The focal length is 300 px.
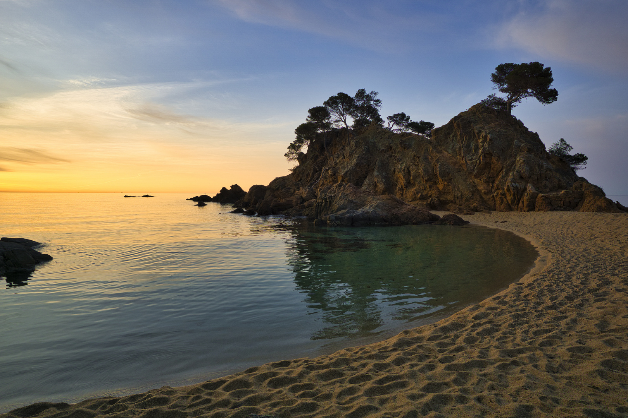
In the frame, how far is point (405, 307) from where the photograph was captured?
7.66 metres

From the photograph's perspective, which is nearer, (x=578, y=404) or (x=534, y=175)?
(x=578, y=404)

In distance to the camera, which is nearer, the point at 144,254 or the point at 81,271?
the point at 81,271

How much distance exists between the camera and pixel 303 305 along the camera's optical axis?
809 cm

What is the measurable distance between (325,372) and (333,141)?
59687 mm

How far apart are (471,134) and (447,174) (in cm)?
593

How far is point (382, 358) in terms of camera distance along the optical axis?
478 cm

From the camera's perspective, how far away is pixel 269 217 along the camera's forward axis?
39.7 meters

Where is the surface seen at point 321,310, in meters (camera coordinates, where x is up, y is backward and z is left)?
(-2.60, -7.63, -0.19)

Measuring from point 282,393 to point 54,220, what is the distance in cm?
4432

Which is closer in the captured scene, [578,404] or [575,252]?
[578,404]

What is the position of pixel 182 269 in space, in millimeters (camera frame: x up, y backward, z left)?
(-2483, -12320, 5437)

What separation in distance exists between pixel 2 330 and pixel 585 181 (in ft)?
137

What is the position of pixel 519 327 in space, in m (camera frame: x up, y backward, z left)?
(-2.21, -5.55, -3.82)

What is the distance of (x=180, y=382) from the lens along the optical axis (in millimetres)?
4547

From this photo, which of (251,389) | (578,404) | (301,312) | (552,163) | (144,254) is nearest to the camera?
(578,404)

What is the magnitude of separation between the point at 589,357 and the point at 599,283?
17.0ft

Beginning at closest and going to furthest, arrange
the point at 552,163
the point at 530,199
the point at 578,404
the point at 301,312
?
the point at 578,404 → the point at 301,312 → the point at 530,199 → the point at 552,163

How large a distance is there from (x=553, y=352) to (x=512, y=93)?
44.6 metres

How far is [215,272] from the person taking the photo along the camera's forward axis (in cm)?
1175

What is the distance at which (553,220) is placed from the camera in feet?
77.5

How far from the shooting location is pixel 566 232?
1822 cm

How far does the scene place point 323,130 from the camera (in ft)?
200
